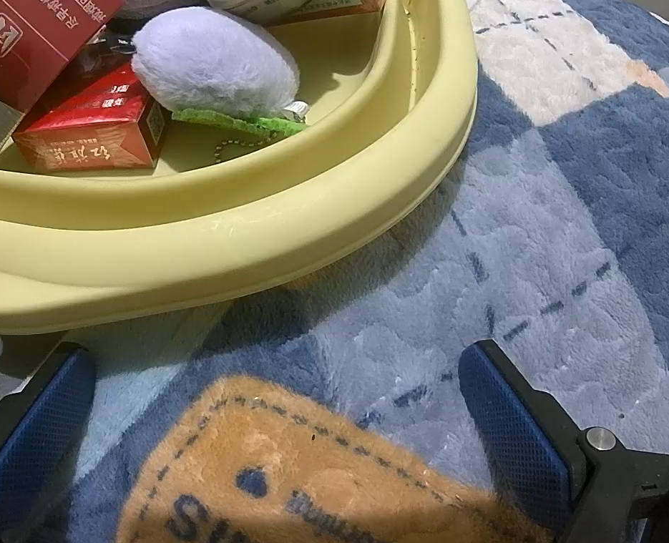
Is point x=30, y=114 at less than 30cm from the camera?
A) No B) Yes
B
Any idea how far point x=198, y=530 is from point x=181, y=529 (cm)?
0.4cm
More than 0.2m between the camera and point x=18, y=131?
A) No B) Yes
A
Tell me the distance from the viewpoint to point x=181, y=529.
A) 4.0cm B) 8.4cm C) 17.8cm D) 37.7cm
B
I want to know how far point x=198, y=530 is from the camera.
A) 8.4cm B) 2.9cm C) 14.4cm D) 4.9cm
A
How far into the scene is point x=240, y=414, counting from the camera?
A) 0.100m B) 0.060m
A
